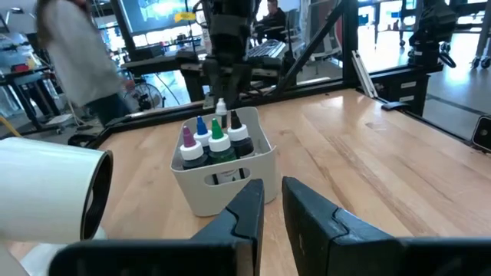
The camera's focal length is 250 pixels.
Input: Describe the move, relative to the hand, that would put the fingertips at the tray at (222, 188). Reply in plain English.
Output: You'd move 4.2 cm left, 11.0 cm down and 18.3 cm forward.
